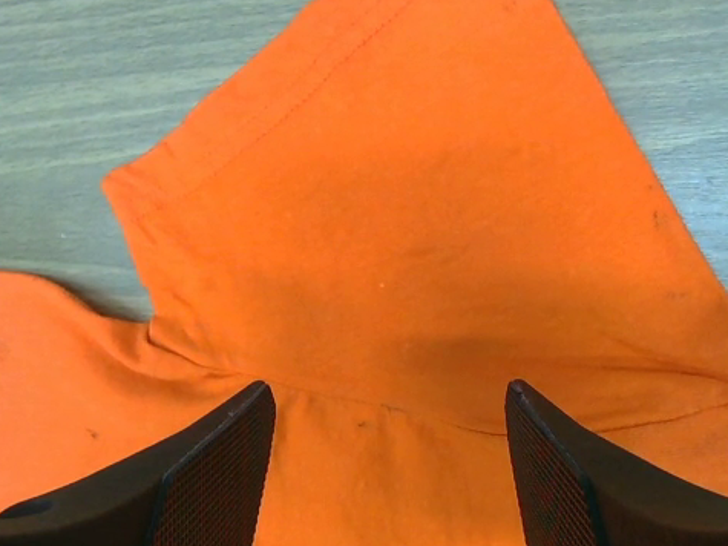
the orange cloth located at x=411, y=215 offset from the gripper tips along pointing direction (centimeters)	7.0
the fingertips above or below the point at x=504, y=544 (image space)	above
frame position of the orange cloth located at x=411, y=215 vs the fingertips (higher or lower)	higher
